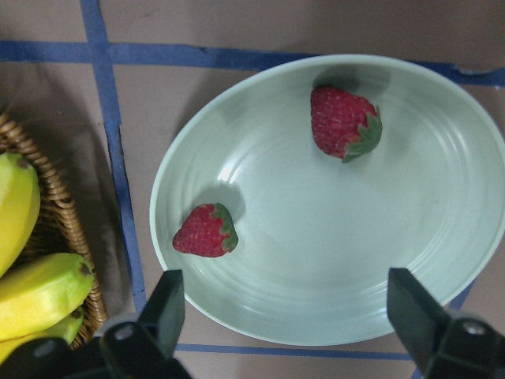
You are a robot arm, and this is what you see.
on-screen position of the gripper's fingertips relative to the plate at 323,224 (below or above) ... below
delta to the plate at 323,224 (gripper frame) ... 0.027 metres to the right, 0.002 metres up, 0.069 metres forward
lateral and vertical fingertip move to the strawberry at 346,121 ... 0.027 metres to the right, 0.066 metres up
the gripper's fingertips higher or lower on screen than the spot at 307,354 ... higher
